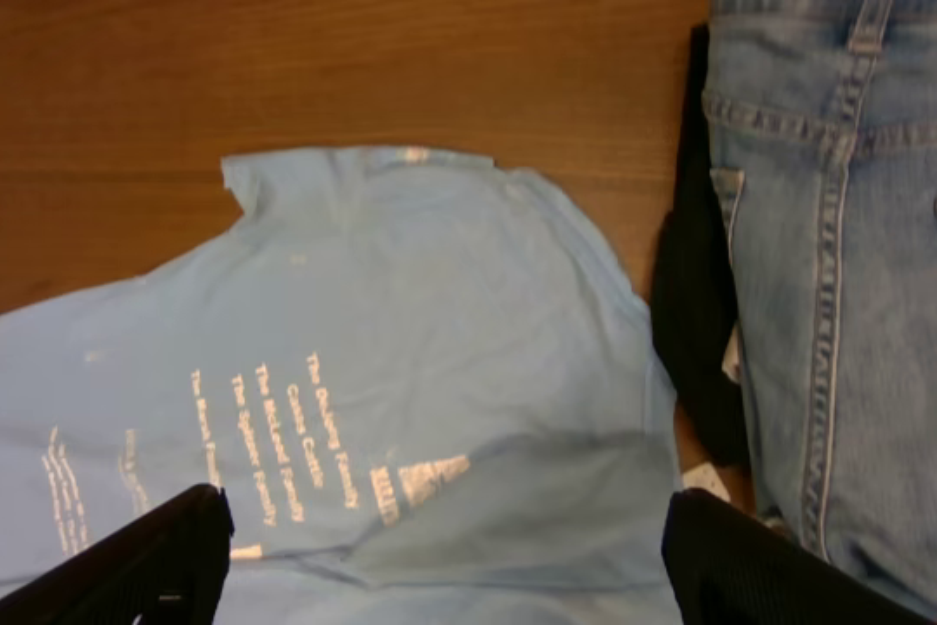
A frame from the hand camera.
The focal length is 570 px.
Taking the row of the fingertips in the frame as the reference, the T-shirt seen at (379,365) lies above it.
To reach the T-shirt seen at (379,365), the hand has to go left.
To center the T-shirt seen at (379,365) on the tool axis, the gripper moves 5 centimeters to the left and 13 centimeters down.
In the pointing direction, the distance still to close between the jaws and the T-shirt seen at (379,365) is 27 centimeters.
